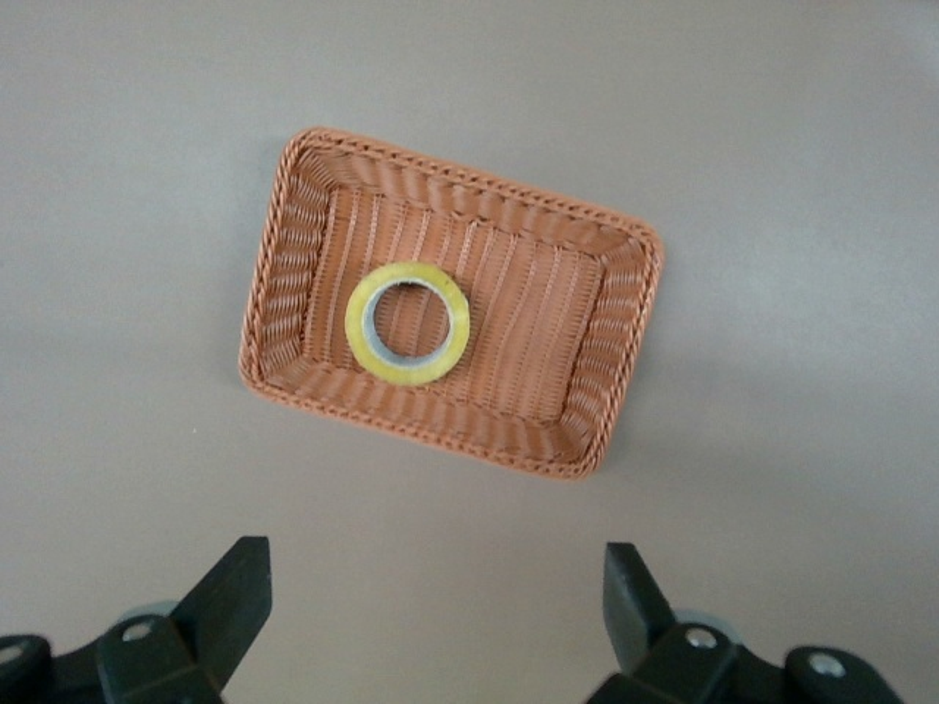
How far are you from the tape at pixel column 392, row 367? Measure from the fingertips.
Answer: 36cm.
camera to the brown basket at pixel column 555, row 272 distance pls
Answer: 55cm.
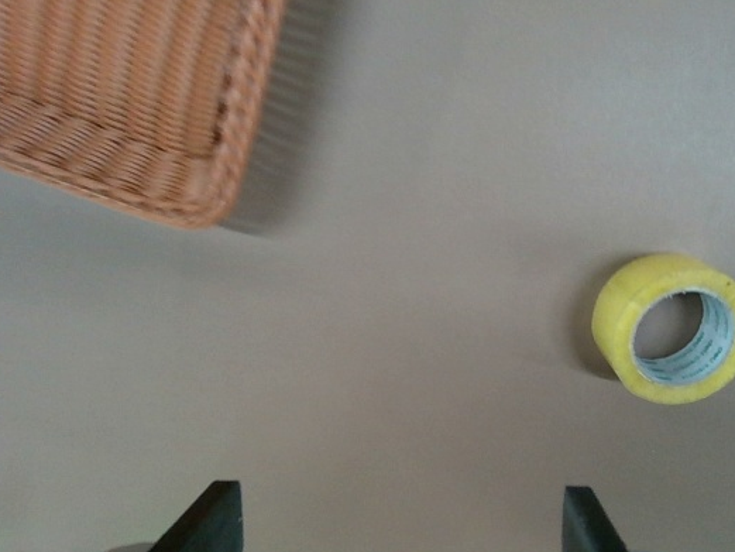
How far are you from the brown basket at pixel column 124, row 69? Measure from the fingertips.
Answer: 38cm.
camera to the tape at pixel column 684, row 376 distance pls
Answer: 43cm.
